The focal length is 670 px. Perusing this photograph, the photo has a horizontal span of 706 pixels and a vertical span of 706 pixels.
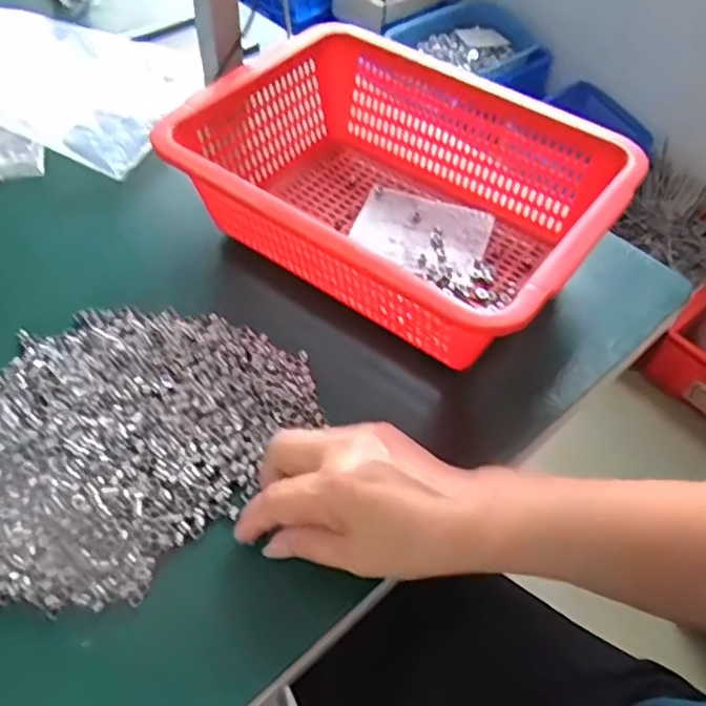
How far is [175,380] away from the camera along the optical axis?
460 mm

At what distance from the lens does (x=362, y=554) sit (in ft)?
1.146

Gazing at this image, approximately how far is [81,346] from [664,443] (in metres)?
1.236

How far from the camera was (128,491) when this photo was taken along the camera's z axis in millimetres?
405

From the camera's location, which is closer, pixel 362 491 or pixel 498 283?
pixel 362 491

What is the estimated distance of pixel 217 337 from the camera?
485 millimetres

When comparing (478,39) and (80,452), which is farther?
(478,39)

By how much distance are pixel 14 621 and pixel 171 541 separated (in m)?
0.090

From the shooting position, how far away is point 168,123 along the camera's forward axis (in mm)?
491

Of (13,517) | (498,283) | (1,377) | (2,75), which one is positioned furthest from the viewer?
(2,75)

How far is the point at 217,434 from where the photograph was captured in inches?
16.98

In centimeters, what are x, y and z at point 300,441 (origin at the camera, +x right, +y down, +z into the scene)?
(-2.9, 4.9, 37.0)

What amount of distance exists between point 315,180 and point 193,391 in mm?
242

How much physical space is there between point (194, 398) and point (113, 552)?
0.110 m

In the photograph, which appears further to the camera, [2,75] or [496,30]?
[496,30]

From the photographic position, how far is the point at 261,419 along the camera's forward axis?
0.441 m

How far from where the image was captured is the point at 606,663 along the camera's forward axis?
0.553 meters

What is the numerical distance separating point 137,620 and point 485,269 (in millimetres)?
351

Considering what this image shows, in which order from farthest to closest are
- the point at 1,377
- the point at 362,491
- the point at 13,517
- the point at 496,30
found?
the point at 496,30 > the point at 1,377 > the point at 13,517 > the point at 362,491

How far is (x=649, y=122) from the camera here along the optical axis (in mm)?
1961

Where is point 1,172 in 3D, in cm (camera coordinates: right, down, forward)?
(-30.9, -15.9, 59.3)

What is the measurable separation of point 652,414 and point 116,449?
1.229 metres

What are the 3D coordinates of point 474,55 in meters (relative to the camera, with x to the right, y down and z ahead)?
(0.323, -0.794, 1.796)
